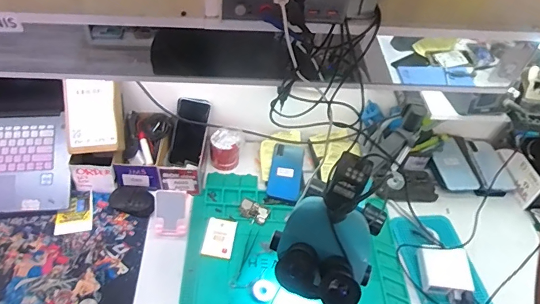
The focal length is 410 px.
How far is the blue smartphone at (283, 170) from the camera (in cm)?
101.9
